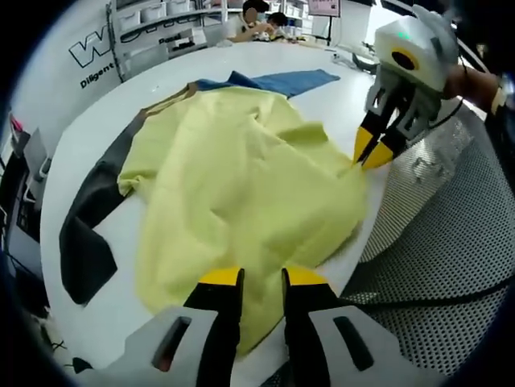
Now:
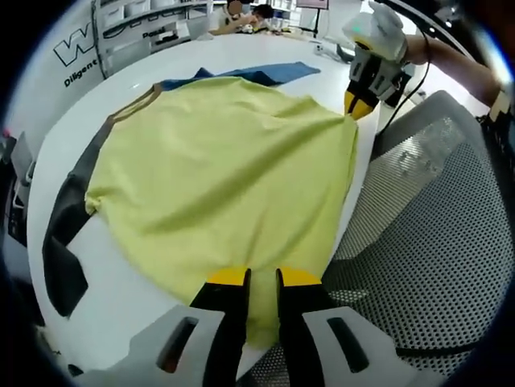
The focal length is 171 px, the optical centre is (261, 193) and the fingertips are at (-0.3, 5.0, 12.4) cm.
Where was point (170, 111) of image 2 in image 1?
[205, 110]
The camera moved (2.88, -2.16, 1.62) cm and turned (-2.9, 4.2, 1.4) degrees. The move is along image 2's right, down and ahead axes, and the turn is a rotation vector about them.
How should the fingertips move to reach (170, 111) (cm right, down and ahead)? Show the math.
Same point in image 1: (205, 110)
Lens distortion: too large to triangulate
Depth by eye ≈ 22.1 cm
Right of the camera ≈ -14.3 cm
Down from the camera ≈ -12.9 cm
Offset = (right, down, depth) − fingertips = (-14.3, -12.9, 22.1) − (-0.3, 5.0, 12.4) = (-14.0, -17.9, 9.7) cm
If I closed now, would that point be between the fingertips? no
